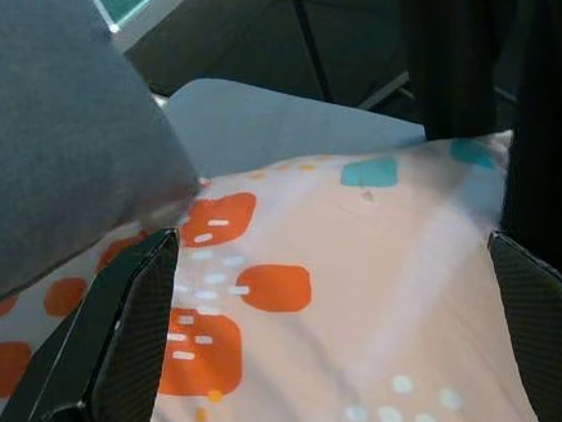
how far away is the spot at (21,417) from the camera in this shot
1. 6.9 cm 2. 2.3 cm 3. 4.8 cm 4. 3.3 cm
1
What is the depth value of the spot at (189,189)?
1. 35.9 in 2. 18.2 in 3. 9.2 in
2
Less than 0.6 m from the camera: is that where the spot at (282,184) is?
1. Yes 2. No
1
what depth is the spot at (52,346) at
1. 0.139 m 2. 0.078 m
2
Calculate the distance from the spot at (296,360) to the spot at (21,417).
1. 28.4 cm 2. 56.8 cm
1
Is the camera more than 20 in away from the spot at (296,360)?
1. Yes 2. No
2
